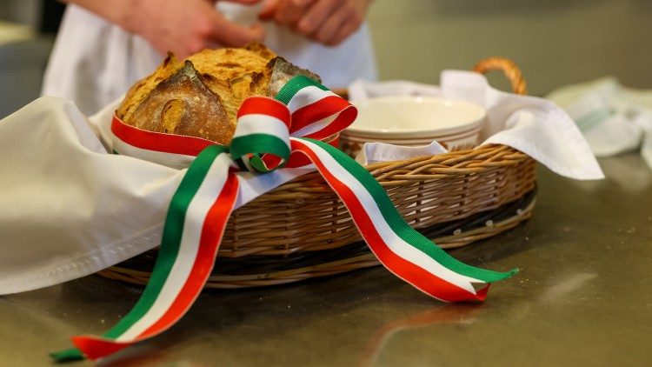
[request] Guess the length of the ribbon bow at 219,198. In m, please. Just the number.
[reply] 0.410
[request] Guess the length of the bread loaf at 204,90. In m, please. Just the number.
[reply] 0.190
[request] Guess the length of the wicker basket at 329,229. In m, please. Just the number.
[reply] 0.410
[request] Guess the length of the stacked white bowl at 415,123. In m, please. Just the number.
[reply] 0.160
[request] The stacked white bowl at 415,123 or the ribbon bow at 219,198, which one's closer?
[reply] ribbon bow
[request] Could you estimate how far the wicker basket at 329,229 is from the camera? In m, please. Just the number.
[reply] 1.132
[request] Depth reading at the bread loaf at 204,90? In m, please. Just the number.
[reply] 1.156
